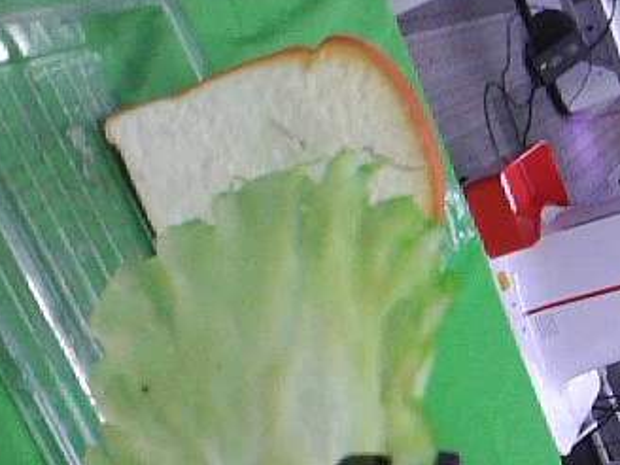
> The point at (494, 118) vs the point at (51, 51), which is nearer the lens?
The point at (51, 51).
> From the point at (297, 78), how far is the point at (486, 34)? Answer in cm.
299.2 cm.
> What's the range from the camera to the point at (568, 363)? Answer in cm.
215.8 cm.
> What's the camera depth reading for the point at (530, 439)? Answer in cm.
67.4 cm.
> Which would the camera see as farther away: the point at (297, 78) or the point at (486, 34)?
The point at (486, 34).
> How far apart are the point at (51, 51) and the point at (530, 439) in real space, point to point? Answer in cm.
44.3 cm.
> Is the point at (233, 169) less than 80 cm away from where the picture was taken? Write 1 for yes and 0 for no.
1
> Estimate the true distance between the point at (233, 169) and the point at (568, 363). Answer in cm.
190.8 cm.
